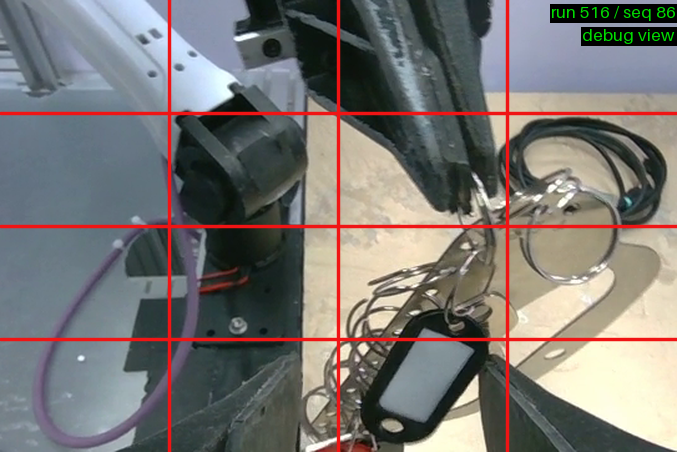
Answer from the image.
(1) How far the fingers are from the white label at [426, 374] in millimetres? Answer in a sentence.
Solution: It measures 20 mm.
